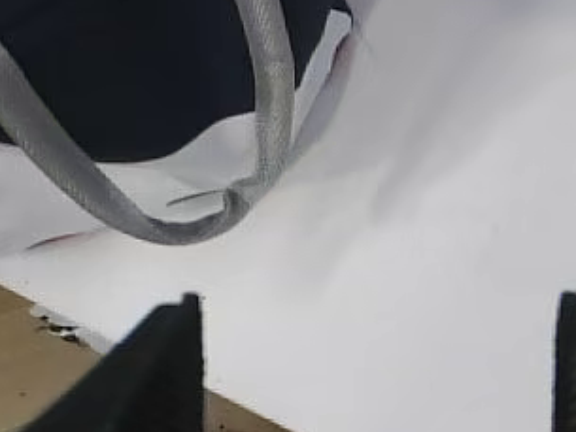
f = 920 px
Q1. From the spot at pixel [457, 308], how far is the spot at pixel [537, 93]? (in inches) Number only.
A1. 4.8

Q2. How far away from the viewer does the spot at pixel [272, 249] sit? (in inches) Number only.
A2. 19.0

Q3. Using depth, how far is the spot at pixel [19, 246] from the spot at pixel [178, 234]? (in inches) Number only.
A3. 4.9

Q4. Could you tell me how far apart the spot at pixel [272, 249] and the spot at pixel [110, 410] really are? (in inches) Number only.
A4. 15.4

Q5. Depth reading at the spot at pixel [178, 234]? (in inches) Number only.
A5. 16.2

Q6. Which sits closer to the camera, the spot at pixel [416, 168] or the spot at pixel [110, 410], in this frame?
A6. spot at pixel [110, 410]

Q7. Tell me the distance from the camera to the spot at pixel [19, 246]. (in inches) Number only.
A7. 19.6

Q8. What's the camera depth reading for the spot at pixel [537, 93]? (in inches) Number only.
A8. 18.9

